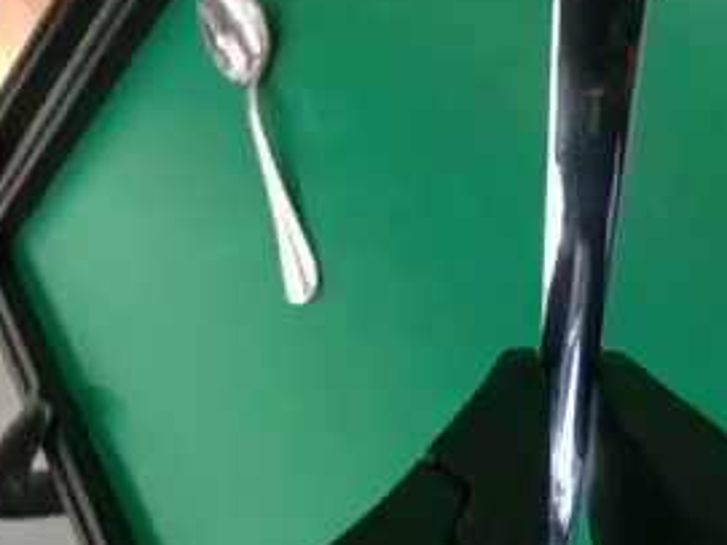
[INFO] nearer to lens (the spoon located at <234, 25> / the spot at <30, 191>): The spoon located at <234, 25>
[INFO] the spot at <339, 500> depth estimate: 402 mm
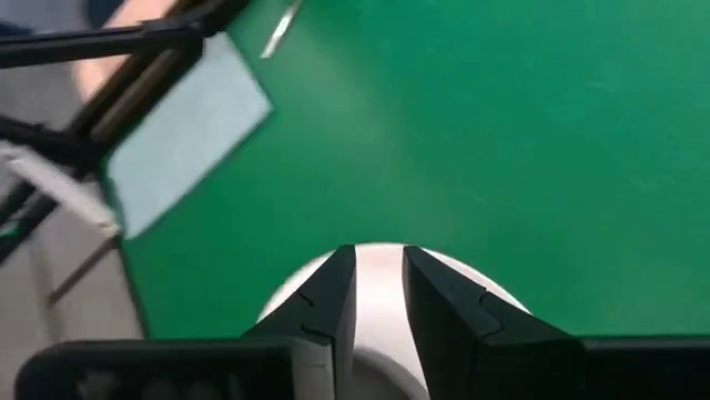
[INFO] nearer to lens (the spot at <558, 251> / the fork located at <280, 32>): The spot at <558, 251>
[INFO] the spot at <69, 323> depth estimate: 458 mm
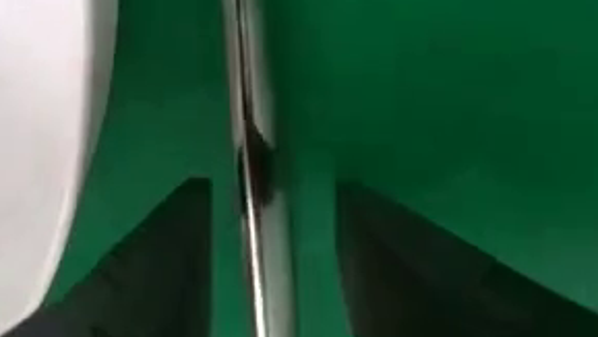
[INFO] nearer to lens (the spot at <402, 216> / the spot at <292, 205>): The spot at <402, 216>
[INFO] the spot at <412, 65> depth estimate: 104 mm
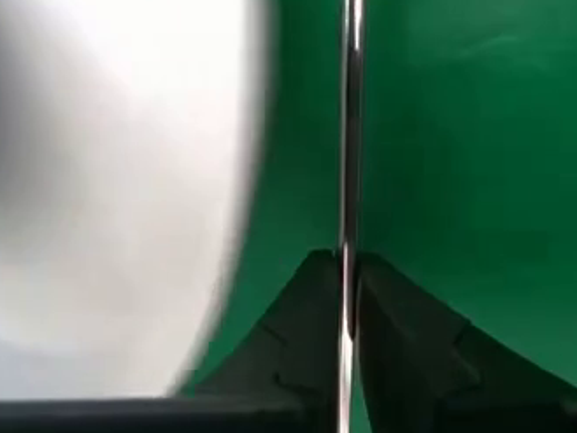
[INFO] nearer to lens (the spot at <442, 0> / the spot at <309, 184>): The spot at <442, 0>
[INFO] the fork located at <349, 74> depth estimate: 98 mm
